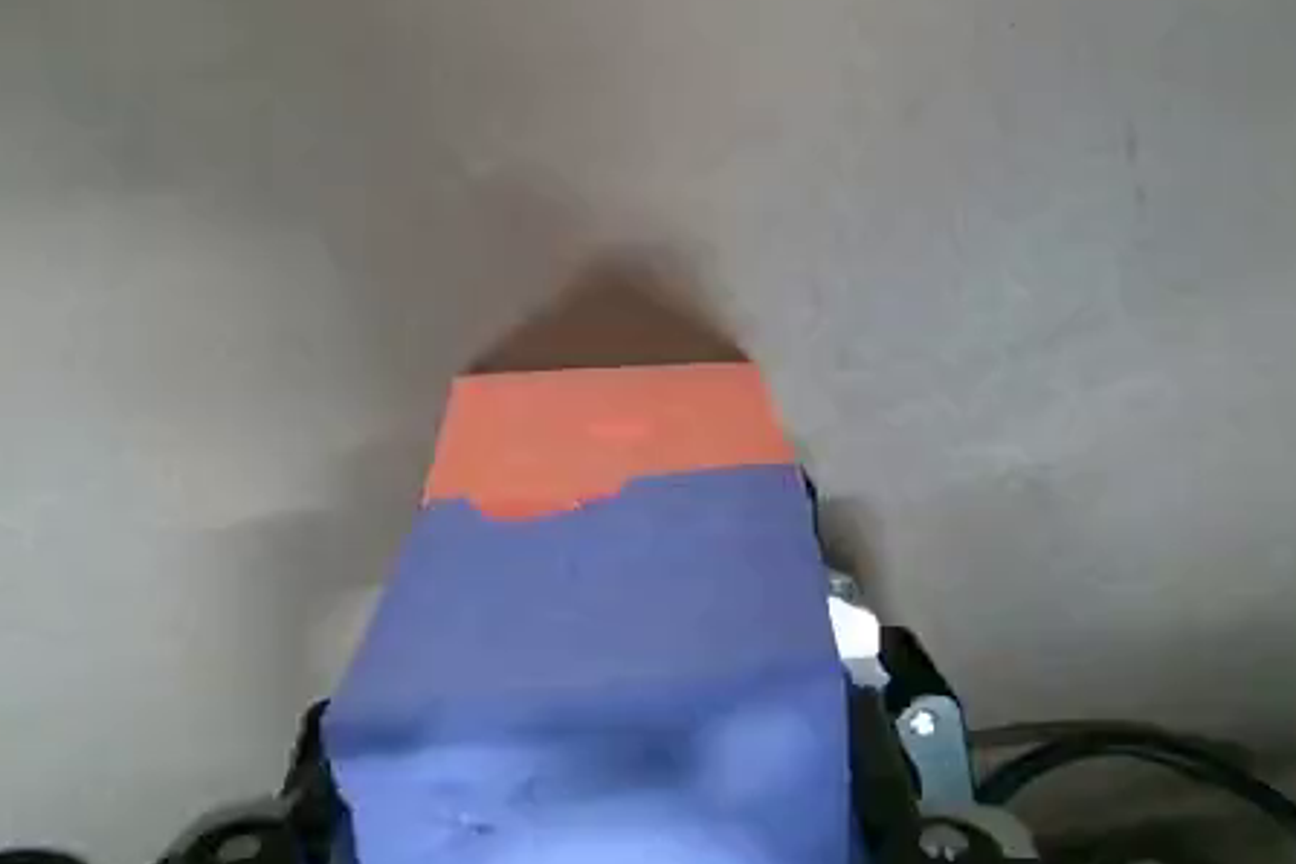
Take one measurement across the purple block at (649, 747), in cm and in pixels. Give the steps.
Physical size ≈ 5.6 cm
Edges: (333, 762), (845, 739)
Size in pixels = √((845 - 333)² + (762 - 739)²) = 513 px
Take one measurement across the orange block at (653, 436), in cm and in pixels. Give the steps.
Physical size ≈ 6.2 cm
Edges: (436, 449), (780, 430)
Size in pixels = √((780 - 436)² + (449 - 430)²) = 345 px
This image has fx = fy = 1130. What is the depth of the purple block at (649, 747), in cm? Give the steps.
Distance from the camera = focal length · physical size / size in pixels = 1130 · 5.6 / 513 = 12.3 cm
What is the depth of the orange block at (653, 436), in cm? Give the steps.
Distance from the camera = focal length · physical size / size in pixels = 1130 · 6.2 / 345 = 20.3 cm
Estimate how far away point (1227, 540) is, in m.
0.261
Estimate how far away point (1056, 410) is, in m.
0.247
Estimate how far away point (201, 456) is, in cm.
23.7
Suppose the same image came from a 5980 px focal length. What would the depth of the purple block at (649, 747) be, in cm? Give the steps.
Distance from the camera = focal length · physical size / size in pixels = 5980 · 5.6 / 513 = 65.3 cm
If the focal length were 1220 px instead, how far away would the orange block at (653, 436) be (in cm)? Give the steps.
Distance from the camera = focal length · physical size / size in pixels = 1220 · 6.2 / 345 = 21.9 cm
